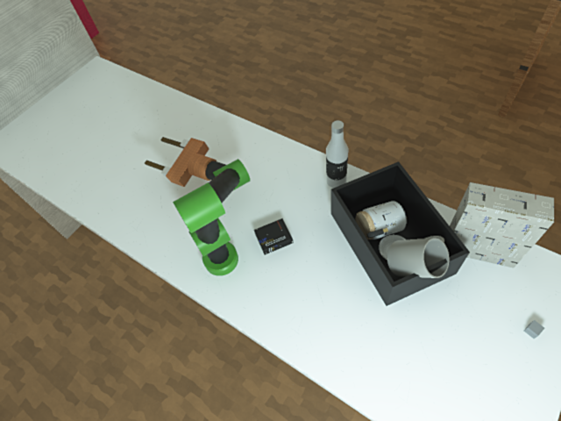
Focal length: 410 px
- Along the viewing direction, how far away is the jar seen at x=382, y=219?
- 103.5 centimeters.
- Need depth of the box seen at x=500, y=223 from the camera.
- About 90.0 centimeters from the camera.
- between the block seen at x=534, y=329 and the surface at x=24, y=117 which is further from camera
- The surface at x=24, y=117.
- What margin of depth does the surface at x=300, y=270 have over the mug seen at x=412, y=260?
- 17.4 centimeters, approximately.
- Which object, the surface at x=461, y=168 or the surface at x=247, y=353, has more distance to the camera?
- It's the surface at x=461, y=168.
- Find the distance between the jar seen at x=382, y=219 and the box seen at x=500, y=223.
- I get 26.3 centimeters.
